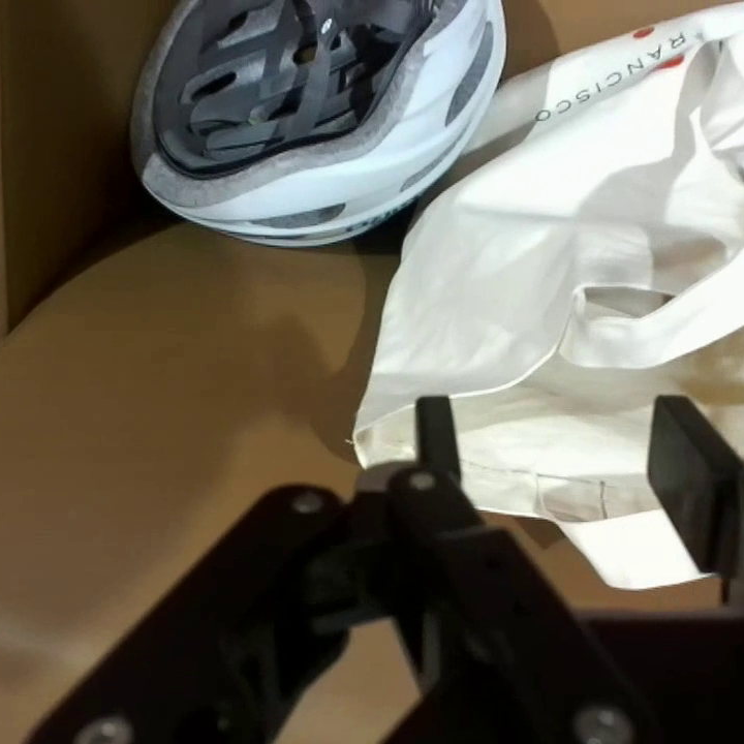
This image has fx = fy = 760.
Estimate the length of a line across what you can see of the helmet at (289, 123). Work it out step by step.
Real size ≈ 23.3 cm
Opposite edges: (132, 123), (477, 123)
Apparent size = 477 - 132 = 345 px
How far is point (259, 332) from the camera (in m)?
0.467
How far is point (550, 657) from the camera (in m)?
0.078
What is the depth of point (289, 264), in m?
0.512
